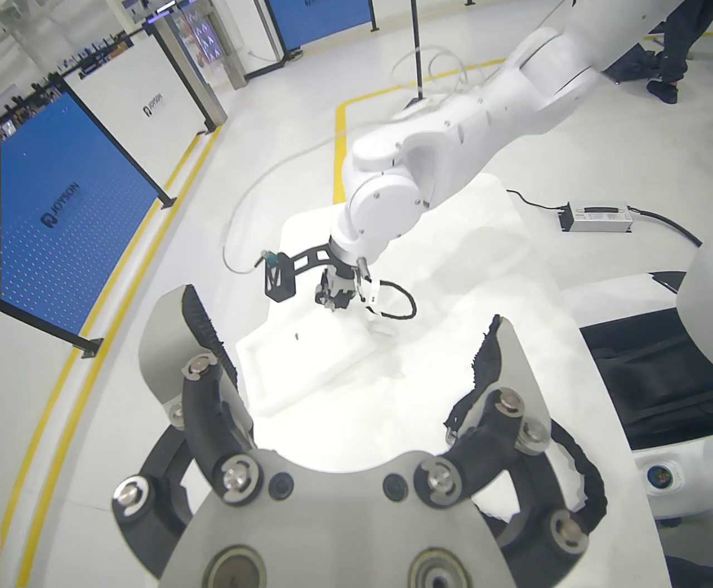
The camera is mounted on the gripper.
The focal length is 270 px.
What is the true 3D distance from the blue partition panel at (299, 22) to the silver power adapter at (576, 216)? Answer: approx. 4911 millimetres
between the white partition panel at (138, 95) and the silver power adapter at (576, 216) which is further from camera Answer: the white partition panel
